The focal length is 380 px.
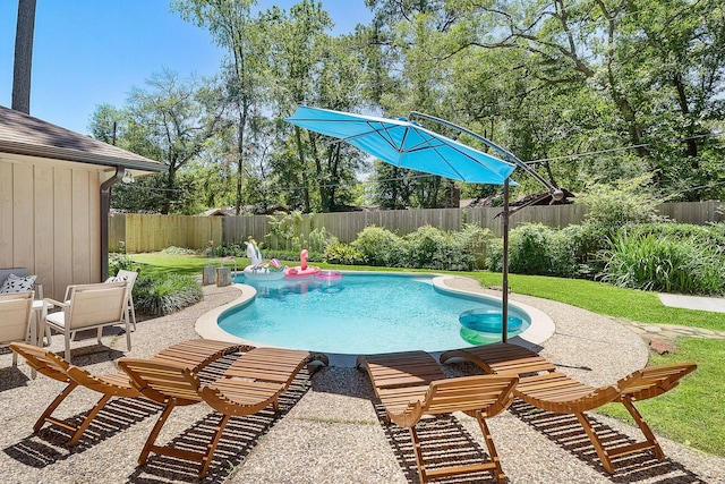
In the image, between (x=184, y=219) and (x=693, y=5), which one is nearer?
(x=693, y=5)

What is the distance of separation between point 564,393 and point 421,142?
3.45 meters

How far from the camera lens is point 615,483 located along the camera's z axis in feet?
7.57

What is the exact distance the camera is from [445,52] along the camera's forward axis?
20031 mm

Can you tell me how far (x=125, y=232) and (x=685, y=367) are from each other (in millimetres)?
23372

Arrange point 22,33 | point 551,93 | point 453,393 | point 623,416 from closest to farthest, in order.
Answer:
point 453,393 → point 623,416 → point 22,33 → point 551,93

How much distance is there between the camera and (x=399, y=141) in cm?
540

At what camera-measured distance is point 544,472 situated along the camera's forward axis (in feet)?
7.93

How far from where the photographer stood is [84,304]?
14.4 ft

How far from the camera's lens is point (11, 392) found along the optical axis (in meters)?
3.57

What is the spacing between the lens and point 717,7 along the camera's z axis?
13.1 metres

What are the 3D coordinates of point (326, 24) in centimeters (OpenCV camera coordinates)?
(-243, -1480, 2602)

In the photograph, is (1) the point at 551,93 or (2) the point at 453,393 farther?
(1) the point at 551,93

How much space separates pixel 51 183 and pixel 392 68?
22.5m

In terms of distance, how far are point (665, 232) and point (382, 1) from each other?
2246cm

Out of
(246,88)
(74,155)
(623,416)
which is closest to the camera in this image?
(623,416)

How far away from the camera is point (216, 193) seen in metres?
29.9

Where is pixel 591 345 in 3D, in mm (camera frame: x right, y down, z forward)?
(2962, 1331, 4938)

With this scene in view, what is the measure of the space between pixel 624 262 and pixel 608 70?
9754 mm

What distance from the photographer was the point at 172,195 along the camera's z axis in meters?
27.1

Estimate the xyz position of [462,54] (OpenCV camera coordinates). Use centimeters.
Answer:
(521, -971, 1986)

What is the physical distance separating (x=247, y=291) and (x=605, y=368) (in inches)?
275
